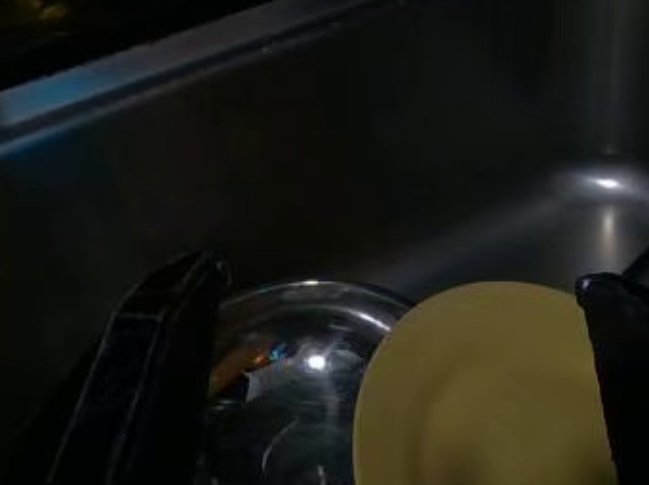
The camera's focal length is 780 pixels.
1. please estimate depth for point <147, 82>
40.8 cm
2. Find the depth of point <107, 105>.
39.9 cm
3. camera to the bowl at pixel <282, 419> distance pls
41.0 cm
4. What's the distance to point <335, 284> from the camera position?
45.6 cm
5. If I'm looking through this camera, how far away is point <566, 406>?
37.1 cm
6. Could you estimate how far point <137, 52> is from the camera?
40.8 cm
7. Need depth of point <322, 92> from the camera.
44.2 cm
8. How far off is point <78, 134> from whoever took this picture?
39.3 cm
